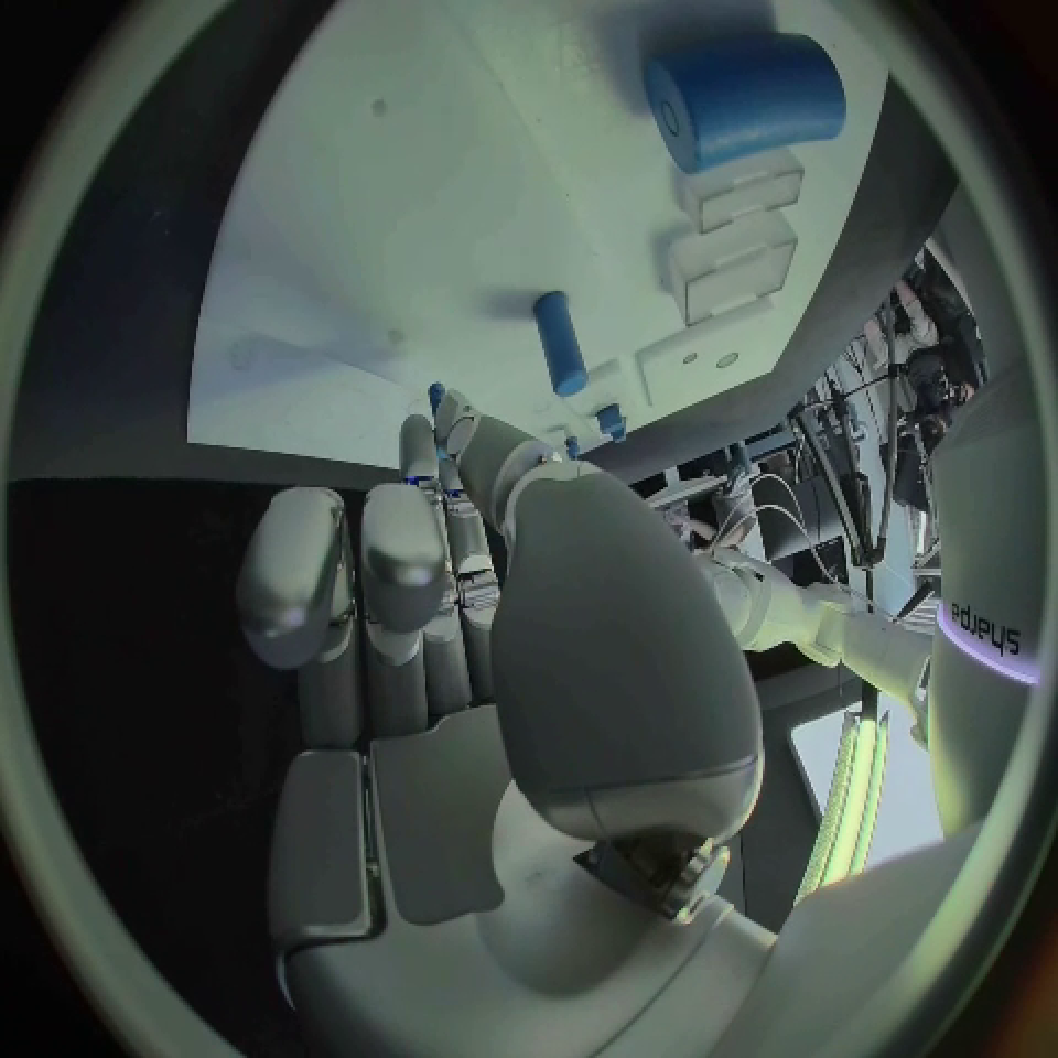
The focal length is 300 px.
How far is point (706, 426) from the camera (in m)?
0.427
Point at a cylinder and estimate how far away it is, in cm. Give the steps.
Position in the image: (563, 358)
Endpoints: (548, 293), (573, 394)
Apparent span = sqrt((573 - 548)^2 + (394 - 293)^2) = 104 px
Real span: about 4.2 cm
Distance = focal length * real span / apparent span = 300 * 4.2 / 104 = 12.1 cm
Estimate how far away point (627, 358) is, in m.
0.202
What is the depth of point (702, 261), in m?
0.106
